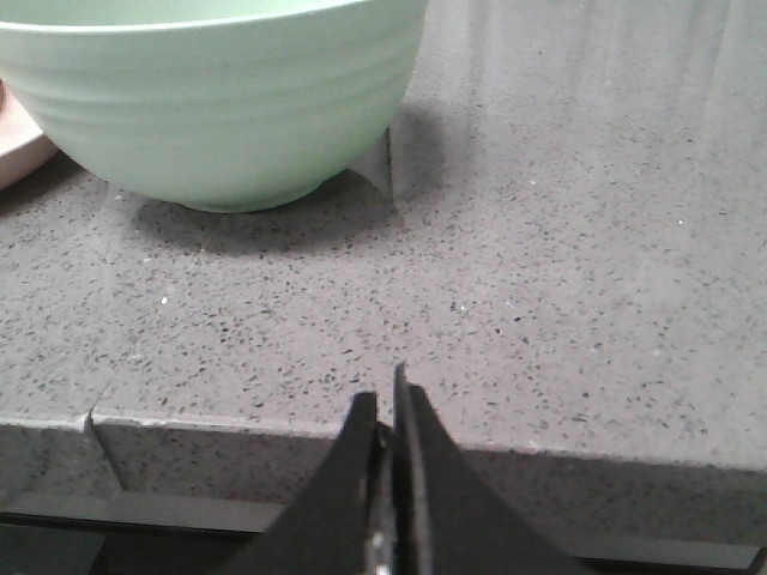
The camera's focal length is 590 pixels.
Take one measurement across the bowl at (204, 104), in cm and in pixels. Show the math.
Physical size ≈ 14.9 cm
Edge pixels: (24, 106), (398, 106)
Apparent size = 398 - 24 = 374 px
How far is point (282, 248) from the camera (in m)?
0.256
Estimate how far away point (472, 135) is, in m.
0.347
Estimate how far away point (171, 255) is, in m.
0.256
